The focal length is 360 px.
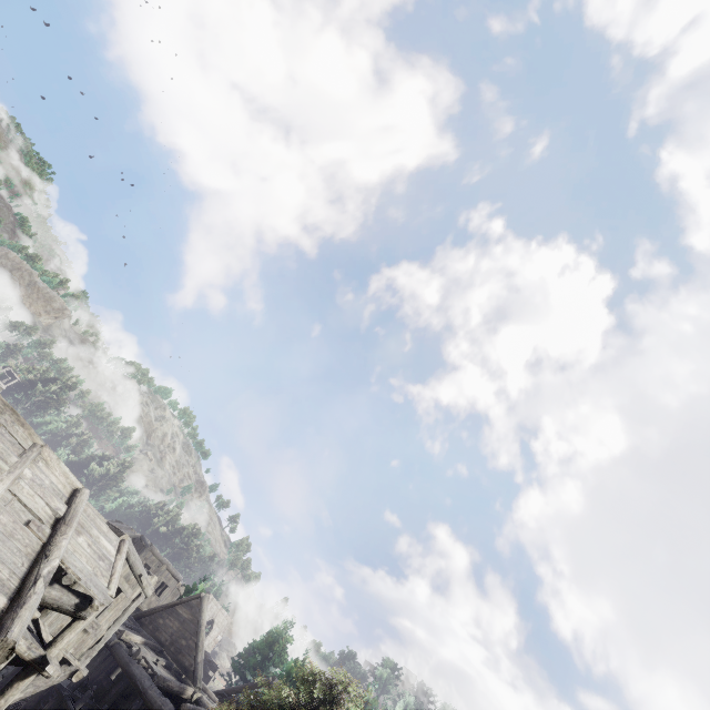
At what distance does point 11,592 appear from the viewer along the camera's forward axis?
791cm

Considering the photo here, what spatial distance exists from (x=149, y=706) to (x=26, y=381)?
275ft

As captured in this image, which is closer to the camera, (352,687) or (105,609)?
(105,609)

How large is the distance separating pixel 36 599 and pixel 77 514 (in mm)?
3416

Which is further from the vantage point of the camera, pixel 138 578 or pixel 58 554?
pixel 138 578

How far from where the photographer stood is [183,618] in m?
20.8

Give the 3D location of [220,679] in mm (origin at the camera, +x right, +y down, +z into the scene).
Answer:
(-25012, 60214, 65875)

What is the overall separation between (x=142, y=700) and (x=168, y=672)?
8.05ft

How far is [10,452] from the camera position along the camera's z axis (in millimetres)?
10305

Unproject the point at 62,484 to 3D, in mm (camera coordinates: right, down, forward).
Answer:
(-9656, 4269, 11727)

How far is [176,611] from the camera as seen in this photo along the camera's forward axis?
21.4 m

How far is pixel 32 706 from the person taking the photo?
18656mm

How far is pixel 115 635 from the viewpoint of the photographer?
1852 centimetres

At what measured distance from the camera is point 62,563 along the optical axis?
9.81 m

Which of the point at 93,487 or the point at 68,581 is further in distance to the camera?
the point at 93,487

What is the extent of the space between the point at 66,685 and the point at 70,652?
806cm

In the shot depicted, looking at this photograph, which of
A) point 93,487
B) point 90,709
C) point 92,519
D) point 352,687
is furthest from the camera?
point 93,487

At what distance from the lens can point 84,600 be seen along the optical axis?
33.8ft

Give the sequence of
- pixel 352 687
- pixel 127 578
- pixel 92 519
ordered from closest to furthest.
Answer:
pixel 92 519 → pixel 127 578 → pixel 352 687

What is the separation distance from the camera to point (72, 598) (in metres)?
10.1

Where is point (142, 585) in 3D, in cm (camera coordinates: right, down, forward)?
(-806, 873, 1346)

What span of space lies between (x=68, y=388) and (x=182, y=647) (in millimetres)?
72373

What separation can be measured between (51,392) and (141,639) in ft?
234
